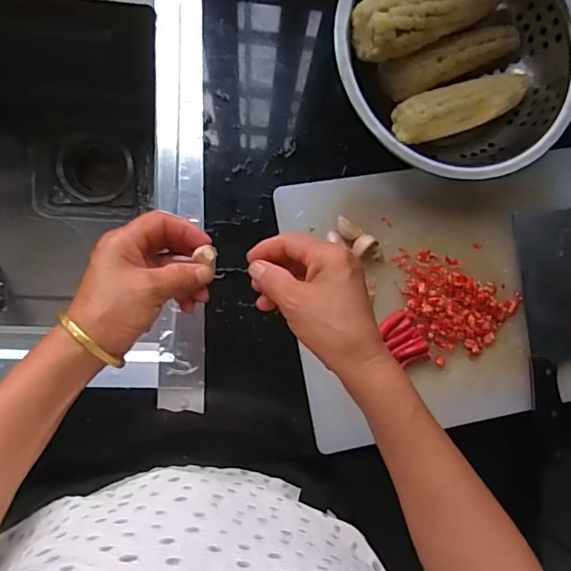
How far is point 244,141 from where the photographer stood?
0.582 metres

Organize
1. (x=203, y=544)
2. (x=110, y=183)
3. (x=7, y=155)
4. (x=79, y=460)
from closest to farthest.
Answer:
(x=203, y=544) < (x=79, y=460) < (x=7, y=155) < (x=110, y=183)

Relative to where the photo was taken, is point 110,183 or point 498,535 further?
point 110,183

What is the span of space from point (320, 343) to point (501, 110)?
15.76 inches

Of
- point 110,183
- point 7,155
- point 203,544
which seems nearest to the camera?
point 203,544

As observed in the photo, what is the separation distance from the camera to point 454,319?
21.87 inches

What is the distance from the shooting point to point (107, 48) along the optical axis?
2.499 ft

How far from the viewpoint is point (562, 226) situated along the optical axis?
585mm

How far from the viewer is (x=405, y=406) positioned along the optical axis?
0.332 m

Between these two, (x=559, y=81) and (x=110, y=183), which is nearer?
(x=559, y=81)

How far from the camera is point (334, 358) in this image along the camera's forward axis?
0.340 metres

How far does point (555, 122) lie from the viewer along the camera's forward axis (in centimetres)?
54.2

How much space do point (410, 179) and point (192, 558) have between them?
0.459 m

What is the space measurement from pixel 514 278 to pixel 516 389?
0.128 m

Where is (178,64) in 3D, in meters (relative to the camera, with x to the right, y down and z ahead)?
(-0.114, -0.236, 0.586)

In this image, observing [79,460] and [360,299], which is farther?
[79,460]

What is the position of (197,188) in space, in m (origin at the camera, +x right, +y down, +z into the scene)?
(-0.093, -0.103, 0.571)

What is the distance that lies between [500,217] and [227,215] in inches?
12.36

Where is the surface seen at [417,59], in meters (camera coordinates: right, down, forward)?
(0.144, -0.240, 0.560)

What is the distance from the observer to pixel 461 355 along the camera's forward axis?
55.4 cm

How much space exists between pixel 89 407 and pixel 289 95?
0.443 meters

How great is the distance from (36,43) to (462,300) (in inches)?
25.29

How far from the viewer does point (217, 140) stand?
57.9 centimetres
